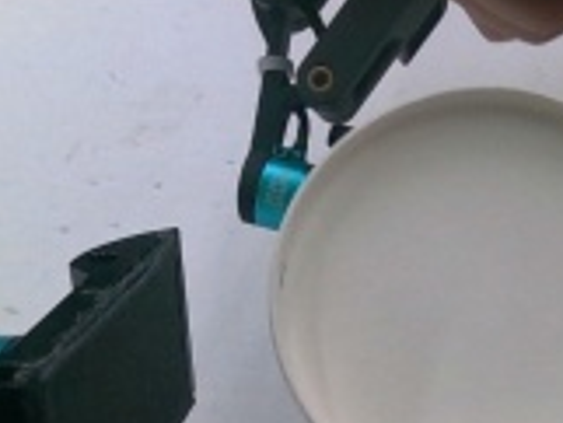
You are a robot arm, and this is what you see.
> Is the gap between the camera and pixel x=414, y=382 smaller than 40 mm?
No
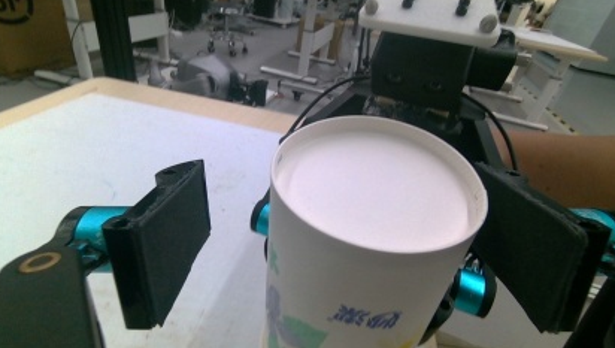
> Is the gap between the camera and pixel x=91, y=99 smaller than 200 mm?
No
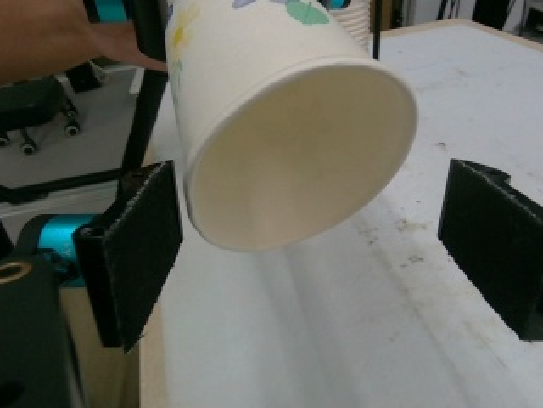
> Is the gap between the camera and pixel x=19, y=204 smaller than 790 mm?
No
